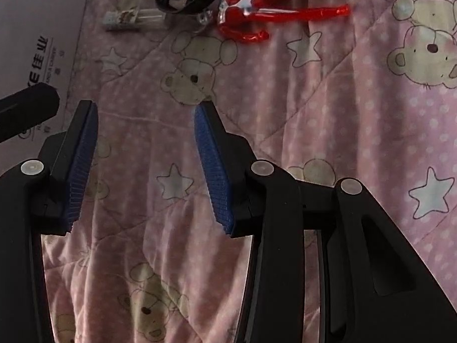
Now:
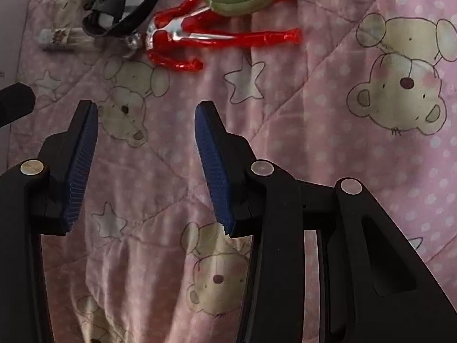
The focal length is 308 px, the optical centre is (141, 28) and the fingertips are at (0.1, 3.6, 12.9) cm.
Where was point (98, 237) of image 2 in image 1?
[161, 200]
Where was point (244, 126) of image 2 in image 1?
[304, 85]
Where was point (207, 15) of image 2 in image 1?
out of view
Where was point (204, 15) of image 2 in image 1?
out of view
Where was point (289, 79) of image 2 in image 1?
[341, 45]
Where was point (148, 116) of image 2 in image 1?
[218, 82]
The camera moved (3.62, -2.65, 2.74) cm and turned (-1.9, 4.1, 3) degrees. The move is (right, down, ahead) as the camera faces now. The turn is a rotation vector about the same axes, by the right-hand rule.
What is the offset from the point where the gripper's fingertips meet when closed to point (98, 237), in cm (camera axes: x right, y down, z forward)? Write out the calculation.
Same point in image 1: (161, 200)
Lens distortion: too large to triangulate
Depth by eye ≈ 17.4 cm
Right of the camera ≈ -3.0 cm
Down from the camera ≈ 14.3 cm
Offset = (right, down, depth) - fingertips = (-3.0, 14.3, 17.4) - (0.1, 3.6, 12.9) = (-3.1, 10.7, 4.5) cm
Between the fingers? no
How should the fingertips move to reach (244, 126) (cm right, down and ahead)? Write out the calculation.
Same point in image 1: (304, 85)
Lens distortion: noticeable, but triangulation still works here
Without the rotation = (304, 85) rotated by (1.9, -4.1, -3) degrees = (278, 65)
Shift in y = 65 - 126 = -61 px
Pixels from centre = 65 - 28 = 37 px
Depth = (focal length · move down - pixels from centre · move ahead) / shift = (308 · (-2.65) - 37 · 2.74) / (-61) = (-816.2 - 101.38) / (-61) = -917.58 / (-61) = 15.0 cm
Right of the camera ≈ 5.4 cm
Down from the camera ≈ 5.2 cm
Offset = (right, down, depth) - fingertips = (5.4, 5.2, 15.0) - (0.1, 3.6, 12.9) = (5.3, 1.6, 2.1) cm
Between the fingers? no
